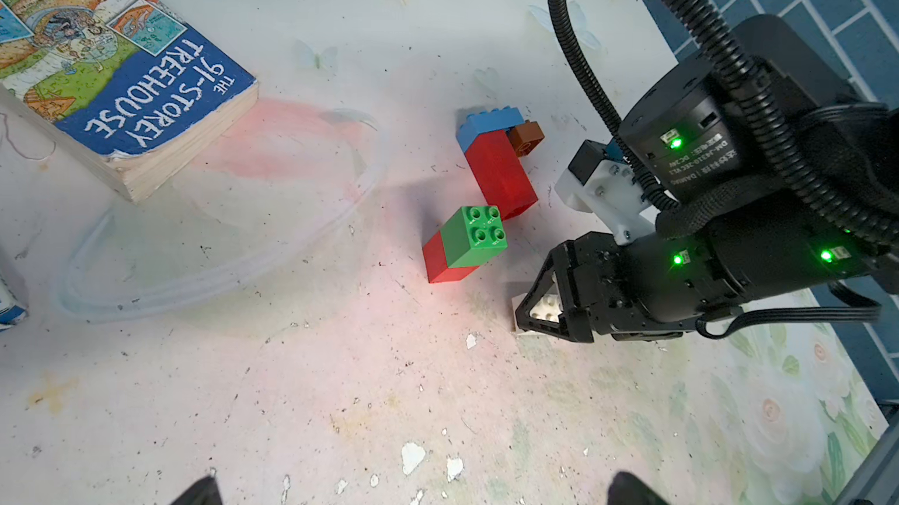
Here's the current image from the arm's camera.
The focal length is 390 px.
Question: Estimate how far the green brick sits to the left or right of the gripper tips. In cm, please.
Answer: right 4.1 cm

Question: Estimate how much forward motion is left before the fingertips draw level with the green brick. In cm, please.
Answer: 19.7 cm

